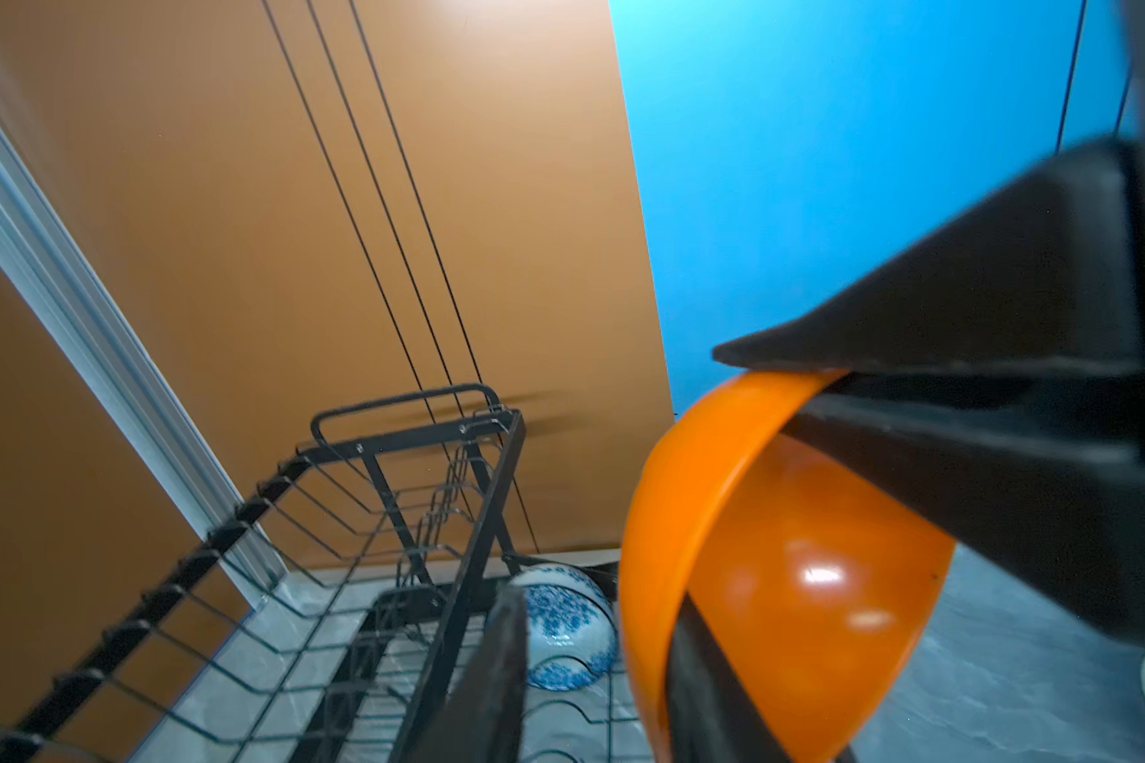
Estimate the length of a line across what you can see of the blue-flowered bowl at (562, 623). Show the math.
Real size ≈ 11.1 cm
Edges: (556, 563), (578, 690)
Size in the image = √((578 - 556)² + (690 - 563)²) = 129 px
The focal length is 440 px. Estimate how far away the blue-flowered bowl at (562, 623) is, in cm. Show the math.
Distance from the camera = focal length · real size / size in the image = 440 · 11.1 / 129 = 37.9 cm
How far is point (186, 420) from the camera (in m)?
0.557
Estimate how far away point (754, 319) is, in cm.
42.6
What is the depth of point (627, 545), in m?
0.099
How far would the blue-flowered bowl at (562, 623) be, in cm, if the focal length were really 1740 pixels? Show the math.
Distance from the camera = focal length · real size / size in the image = 1740 · 11.1 / 129 = 149.7 cm
